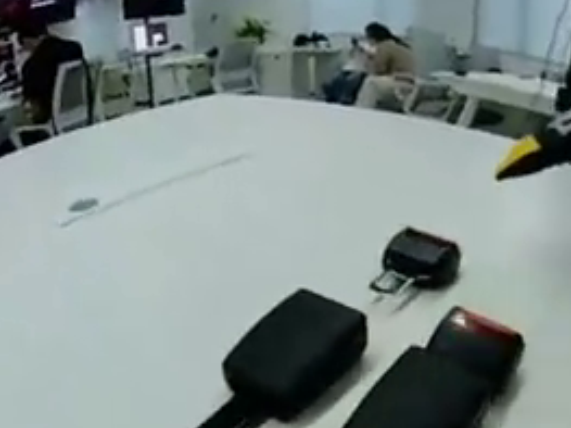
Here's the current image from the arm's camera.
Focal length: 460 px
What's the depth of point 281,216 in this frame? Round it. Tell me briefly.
The camera is separated from point 281,216 by 44cm.
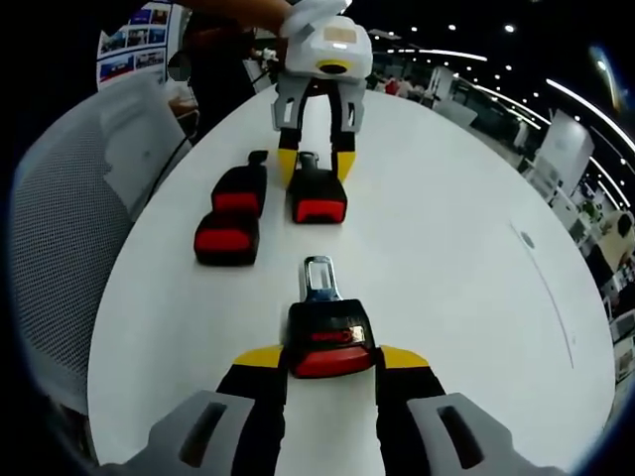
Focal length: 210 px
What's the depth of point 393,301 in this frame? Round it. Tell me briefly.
The camera is separated from point 393,301 by 17cm.
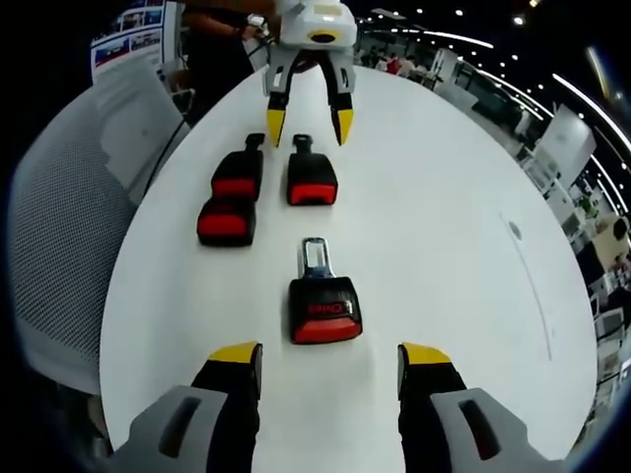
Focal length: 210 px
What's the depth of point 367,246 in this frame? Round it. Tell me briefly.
The camera is separated from point 367,246 by 21cm.
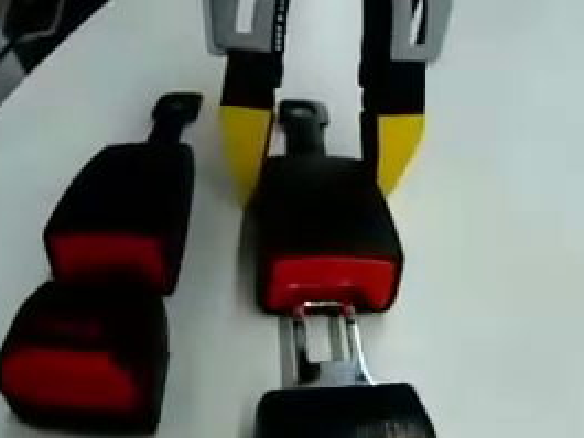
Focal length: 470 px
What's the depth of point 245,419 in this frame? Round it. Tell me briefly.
The camera is separated from point 245,419 by 14cm.
